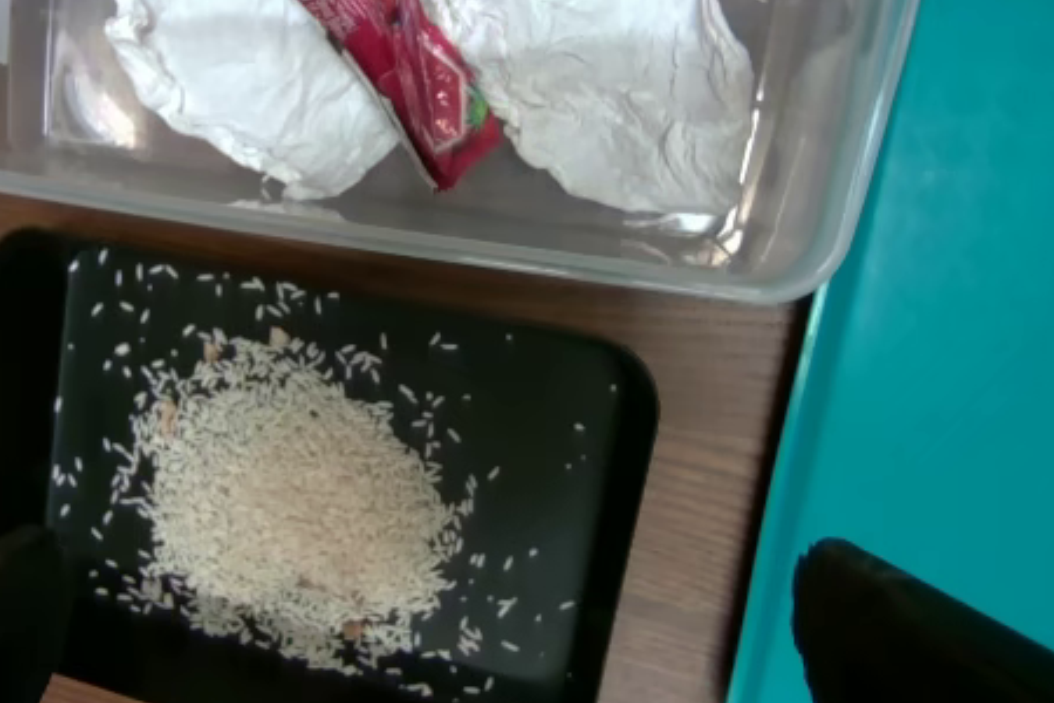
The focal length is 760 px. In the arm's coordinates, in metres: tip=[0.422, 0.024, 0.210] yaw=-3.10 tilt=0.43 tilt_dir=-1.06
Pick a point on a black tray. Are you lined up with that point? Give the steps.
Black tray: at (544, 380)
Spot straight below the gripper: (539, 345)
Offset right in the picture ≈ 0.002 m
Offset up in the picture ≈ -0.014 m
Picture right, in the arm's axes = (cos(yaw), sin(yaw)) = (cos(-3.10), sin(-3.10)) = (-0.999, -0.042)
Picture up, in the arm's axes = (-sin(yaw), cos(yaw)) = (0.042, -0.999)
Move = offset right * picture right + offset up * picture up = 0.002 * (-0.999, -0.042) + (-0.014) * (0.042, -0.999) = (-0.003, 0.014) m
Goal = tip + move = (0.422, 0.024) + (-0.003, 0.014) = (0.419, 0.038) m
Length of the move = sqrt((-0.003)^2 + 0.014^2) = 0.014 m
Lined up (within 0.02 m)? 0.014 < 0.02, so yes
